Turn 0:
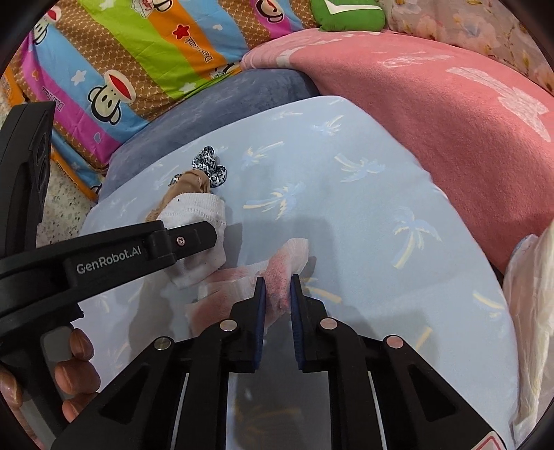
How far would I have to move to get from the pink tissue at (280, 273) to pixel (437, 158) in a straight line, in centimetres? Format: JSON {"estimate_cm": 32.8}
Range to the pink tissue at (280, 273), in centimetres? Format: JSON {"estimate_cm": 12.6}
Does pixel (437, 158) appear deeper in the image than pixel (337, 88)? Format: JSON {"estimate": false}
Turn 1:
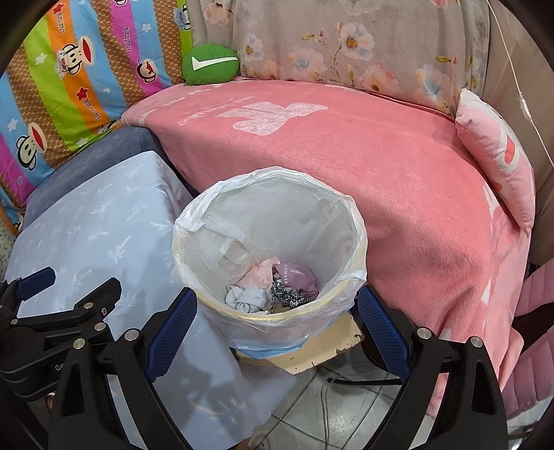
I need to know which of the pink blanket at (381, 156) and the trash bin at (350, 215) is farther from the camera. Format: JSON {"estimate": "pink blanket"}
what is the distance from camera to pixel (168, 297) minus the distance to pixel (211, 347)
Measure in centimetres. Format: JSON {"estimate_cm": 3.3}
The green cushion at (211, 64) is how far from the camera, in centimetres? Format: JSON {"estimate_cm": 89.7}
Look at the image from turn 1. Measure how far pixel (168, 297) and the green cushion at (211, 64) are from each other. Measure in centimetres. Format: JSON {"estimate_cm": 126.1}
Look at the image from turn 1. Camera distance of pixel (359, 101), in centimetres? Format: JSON {"estimate_cm": 58.0}
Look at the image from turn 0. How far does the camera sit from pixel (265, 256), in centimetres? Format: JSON {"estimate_cm": 16.3}
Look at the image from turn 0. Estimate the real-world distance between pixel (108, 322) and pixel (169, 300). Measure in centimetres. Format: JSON {"estimate_cm": 11.0}
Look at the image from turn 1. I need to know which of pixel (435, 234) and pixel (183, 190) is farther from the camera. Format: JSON {"estimate": "pixel (183, 190)"}
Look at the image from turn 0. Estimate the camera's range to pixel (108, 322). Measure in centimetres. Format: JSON {"estimate_cm": 17.6}
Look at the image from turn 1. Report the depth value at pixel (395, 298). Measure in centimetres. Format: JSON {"estimate_cm": 30.7}
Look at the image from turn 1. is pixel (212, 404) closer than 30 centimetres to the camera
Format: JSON {"estimate": true}
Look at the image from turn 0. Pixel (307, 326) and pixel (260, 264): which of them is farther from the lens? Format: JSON {"estimate": "pixel (260, 264)"}
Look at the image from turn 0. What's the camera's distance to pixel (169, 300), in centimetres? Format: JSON {"estimate_cm": 16.8}
